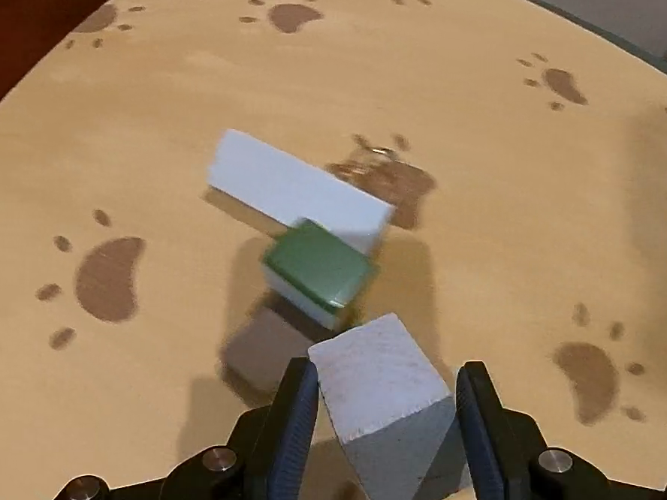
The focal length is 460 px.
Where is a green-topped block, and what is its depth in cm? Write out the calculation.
Pixel: (309, 266)
Edges: (274, 243), (355, 298)
Size in pixels = sqrt((355 - 274)^2 + (298 - 243)^2) = 98 px
Physical size ≈ 3.9 cm
Distance from the camera = focal length * physical size / size in pixels = 460 * 3.9 / 98 = 18.3 cm
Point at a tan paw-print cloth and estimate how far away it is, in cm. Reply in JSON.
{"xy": [602, 233], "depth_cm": 26.8}
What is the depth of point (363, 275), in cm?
18.3
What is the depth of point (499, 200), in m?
0.26
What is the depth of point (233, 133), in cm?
21.1
